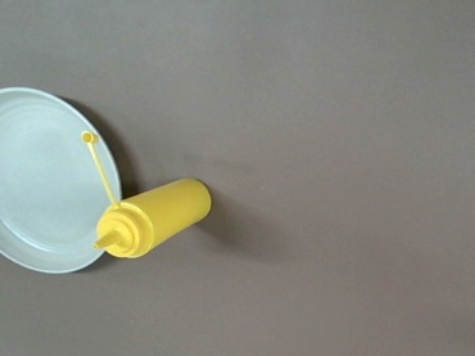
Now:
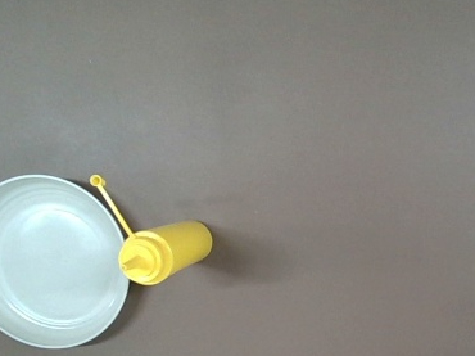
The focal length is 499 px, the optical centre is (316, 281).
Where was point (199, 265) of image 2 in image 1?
[192, 227]
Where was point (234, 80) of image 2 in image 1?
[270, 37]
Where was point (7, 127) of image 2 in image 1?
[17, 26]
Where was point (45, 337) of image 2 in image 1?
[28, 256]
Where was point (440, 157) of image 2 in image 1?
[473, 183]
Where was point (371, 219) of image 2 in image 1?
[380, 227]
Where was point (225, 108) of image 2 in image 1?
[254, 66]
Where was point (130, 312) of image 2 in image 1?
hidden
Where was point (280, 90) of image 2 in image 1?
[318, 62]
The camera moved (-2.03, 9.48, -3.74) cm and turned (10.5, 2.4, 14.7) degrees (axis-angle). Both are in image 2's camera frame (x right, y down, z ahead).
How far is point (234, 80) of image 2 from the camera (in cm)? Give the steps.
Same point in image 1: (270, 37)
Lens distortion: small
With the camera's turn undone = (270, 37) rotated by (-10.5, -2.4, -14.7) degrees = (207, 161)
Disparity in y = 161 - 80 = 81 px
Pixels from centre = 161 - 281 = -120 px
Depth = (focal length * move down - pixels from centre * move ahead) / disparity = (499 * 9.48 - (-120) * (-3.74)) / 81 = (4730.52 - 448.8) / 81 = 4281.72 / 81 = 52.9 cm
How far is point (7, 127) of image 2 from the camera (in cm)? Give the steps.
Same point in image 1: (17, 26)
Lens distortion: too large to triangulate
Estimated depth: about 55.9 cm
